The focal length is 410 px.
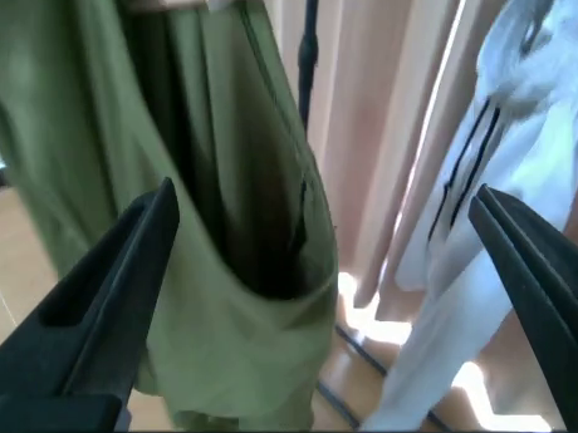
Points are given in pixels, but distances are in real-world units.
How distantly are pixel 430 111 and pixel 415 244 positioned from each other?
0.290 metres

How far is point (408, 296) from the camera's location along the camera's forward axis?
1.070 metres

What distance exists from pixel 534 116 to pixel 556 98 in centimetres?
2.1

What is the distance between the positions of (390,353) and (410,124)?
0.653 m

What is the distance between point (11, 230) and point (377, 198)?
50.43 inches

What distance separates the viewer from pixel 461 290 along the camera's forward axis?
1.181ft

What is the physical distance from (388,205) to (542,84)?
0.676 meters

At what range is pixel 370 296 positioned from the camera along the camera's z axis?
1.195m

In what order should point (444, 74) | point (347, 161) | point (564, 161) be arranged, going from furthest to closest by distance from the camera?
point (347, 161)
point (444, 74)
point (564, 161)

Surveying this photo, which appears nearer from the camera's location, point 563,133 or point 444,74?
point 563,133

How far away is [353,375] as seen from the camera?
42.82 inches

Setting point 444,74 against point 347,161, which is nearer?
point 444,74

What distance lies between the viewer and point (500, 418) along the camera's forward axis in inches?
38.80

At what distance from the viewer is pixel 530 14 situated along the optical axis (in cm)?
41.4

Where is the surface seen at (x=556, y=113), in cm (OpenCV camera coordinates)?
(18.3, -7.1, 27.3)

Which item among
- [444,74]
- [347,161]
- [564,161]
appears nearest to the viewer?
[564,161]

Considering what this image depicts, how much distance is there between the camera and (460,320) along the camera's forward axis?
36.9cm

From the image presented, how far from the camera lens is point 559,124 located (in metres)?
0.269

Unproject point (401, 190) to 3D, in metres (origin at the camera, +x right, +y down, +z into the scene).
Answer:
(0.250, -0.059, 0.905)

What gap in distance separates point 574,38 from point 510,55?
13.1 cm

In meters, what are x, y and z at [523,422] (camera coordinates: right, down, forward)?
(0.555, 0.489, 0.946)

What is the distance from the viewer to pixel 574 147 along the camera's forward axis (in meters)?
0.264
